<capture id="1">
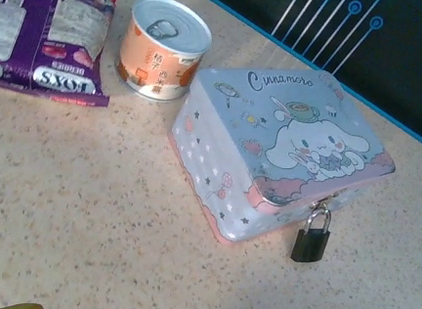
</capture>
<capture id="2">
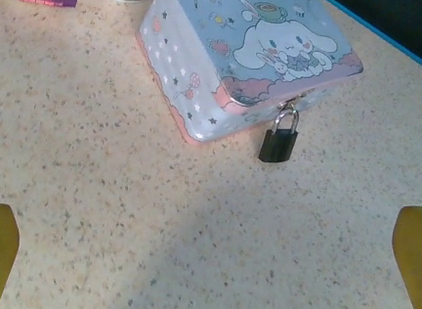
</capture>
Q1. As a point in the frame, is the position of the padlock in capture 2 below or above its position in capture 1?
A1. Above.

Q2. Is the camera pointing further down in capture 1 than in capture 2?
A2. No.

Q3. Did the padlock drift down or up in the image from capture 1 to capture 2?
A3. Up.

